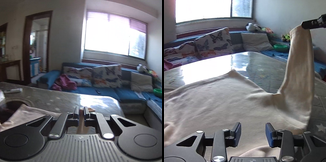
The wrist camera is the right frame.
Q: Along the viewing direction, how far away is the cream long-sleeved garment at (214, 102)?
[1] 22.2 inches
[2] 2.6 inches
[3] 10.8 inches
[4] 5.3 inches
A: 3
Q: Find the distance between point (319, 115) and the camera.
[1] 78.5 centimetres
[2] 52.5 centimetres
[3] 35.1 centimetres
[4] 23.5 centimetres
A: 4
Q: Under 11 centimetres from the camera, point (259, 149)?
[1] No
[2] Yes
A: 1
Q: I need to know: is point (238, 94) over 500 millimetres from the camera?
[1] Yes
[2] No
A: 2
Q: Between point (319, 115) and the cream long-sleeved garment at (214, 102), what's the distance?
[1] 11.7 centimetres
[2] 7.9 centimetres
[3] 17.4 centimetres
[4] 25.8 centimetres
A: 4
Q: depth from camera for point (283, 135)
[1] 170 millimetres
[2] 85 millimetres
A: 2
